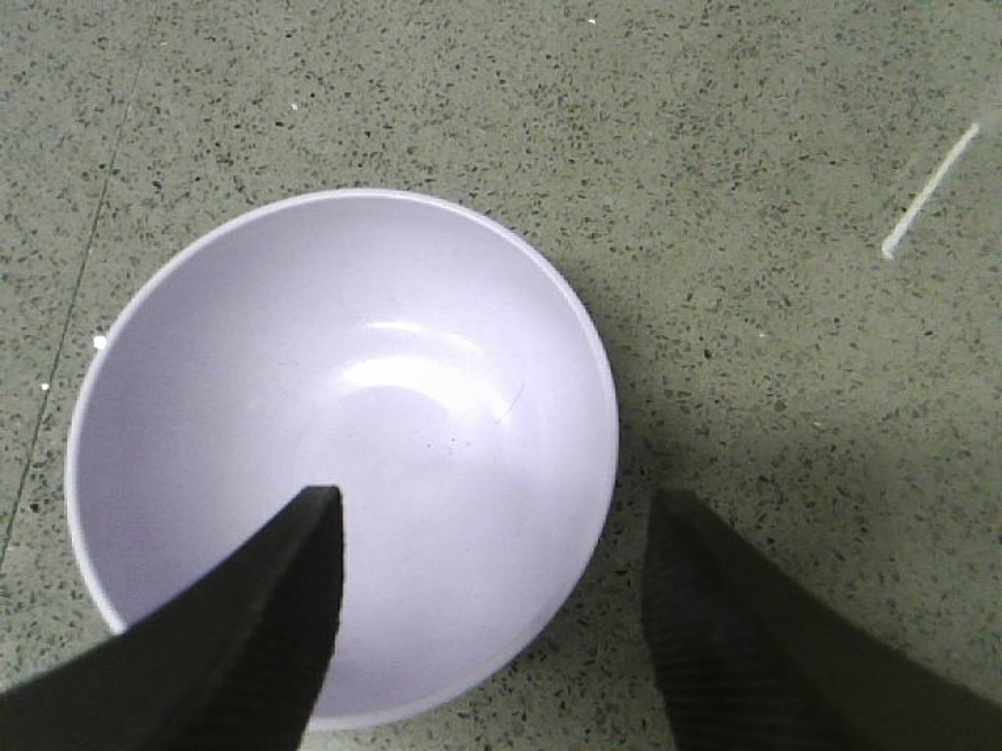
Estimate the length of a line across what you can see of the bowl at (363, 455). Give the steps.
True span ~ 13.2 cm
Endpoints: (110, 330), (584, 565)
Span in pixels = sqrt((584 - 110)**2 + (565 - 330)**2) = 529 px
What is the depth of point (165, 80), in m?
0.304
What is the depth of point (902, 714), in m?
0.064
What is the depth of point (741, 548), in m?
0.097
